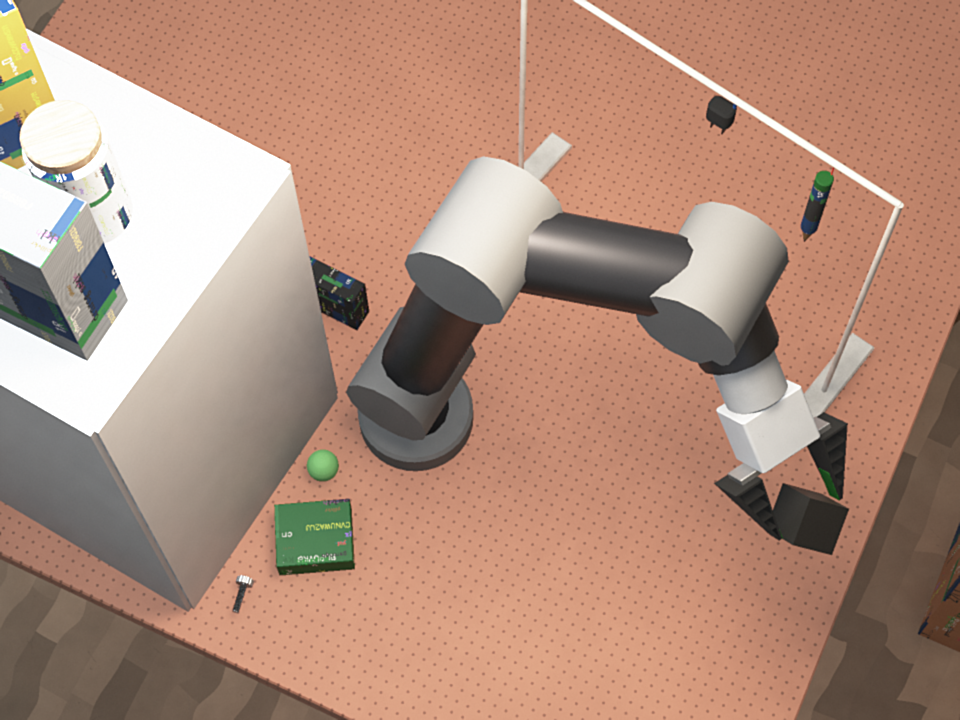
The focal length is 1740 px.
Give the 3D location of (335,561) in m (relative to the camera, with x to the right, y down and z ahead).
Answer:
(-0.153, 0.213, 1.842)

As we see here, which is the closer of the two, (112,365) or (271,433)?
(112,365)

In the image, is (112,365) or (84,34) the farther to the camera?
(84,34)

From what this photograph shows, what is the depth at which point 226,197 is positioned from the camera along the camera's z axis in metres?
1.504

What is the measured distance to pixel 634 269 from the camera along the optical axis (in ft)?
4.795

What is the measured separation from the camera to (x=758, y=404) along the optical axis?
1.527 meters

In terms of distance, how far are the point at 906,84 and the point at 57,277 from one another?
1.194 meters

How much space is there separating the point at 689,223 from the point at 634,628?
0.522 m

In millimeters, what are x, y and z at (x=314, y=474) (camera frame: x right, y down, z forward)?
(-179, 124, 1890)

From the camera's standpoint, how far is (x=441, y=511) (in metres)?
1.897

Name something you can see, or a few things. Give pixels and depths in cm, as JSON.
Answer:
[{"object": "marker", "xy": [816, 203], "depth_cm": 163.2}]

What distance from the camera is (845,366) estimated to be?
1.952 m

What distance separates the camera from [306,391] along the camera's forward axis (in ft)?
6.050

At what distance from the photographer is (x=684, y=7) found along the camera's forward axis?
7.142 ft

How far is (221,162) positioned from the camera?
59.82 inches

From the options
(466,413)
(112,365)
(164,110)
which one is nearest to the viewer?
(112,365)

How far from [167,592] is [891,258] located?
90.4cm

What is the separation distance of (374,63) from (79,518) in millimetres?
715
